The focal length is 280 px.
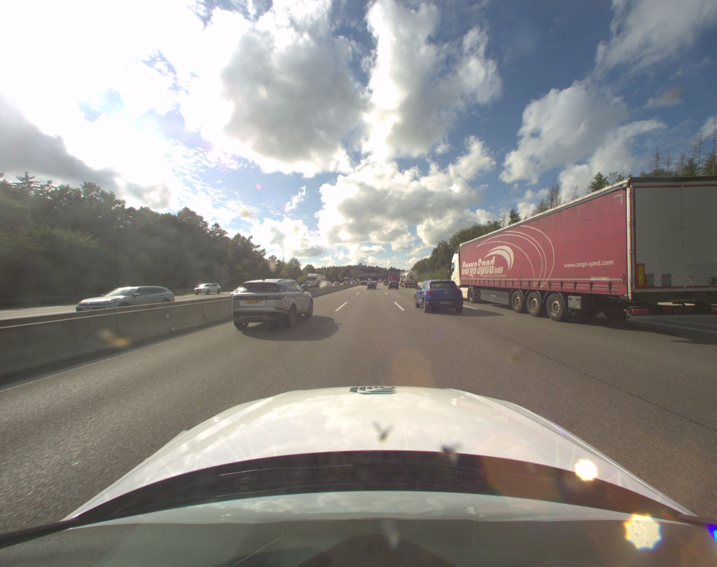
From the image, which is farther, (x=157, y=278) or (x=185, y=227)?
(x=185, y=227)

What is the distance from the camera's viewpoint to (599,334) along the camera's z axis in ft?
23.7

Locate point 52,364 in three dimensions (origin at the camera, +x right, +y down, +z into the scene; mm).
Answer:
(-5882, 1534, 5693)

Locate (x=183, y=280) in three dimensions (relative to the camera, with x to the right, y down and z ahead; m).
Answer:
(-38.98, -0.57, 64.80)

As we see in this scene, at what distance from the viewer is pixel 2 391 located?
4332 mm

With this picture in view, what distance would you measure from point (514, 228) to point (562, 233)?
10.5 feet

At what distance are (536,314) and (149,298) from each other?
19.8 m

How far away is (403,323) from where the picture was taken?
995 centimetres

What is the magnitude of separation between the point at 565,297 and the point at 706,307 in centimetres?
307

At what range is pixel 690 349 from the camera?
5.57m

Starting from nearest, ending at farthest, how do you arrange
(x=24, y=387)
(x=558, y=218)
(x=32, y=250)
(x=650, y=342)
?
1. (x=24, y=387)
2. (x=650, y=342)
3. (x=558, y=218)
4. (x=32, y=250)

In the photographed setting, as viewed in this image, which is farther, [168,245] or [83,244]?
[168,245]

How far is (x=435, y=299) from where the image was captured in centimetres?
1143

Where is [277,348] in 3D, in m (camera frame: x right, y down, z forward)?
(-1.87, 1.48, 6.63)

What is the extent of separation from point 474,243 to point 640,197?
10897 mm

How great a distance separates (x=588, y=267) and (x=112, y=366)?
1181 cm

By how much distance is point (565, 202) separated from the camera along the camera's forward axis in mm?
8911

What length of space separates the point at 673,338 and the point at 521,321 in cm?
379

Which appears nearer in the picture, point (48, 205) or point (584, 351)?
point (584, 351)

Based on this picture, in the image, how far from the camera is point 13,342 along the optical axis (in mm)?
5261

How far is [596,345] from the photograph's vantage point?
6086 mm

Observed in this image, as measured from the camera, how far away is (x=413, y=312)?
1319 cm

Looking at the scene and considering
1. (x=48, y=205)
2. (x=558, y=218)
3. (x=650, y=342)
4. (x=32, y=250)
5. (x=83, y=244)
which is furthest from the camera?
(x=48, y=205)
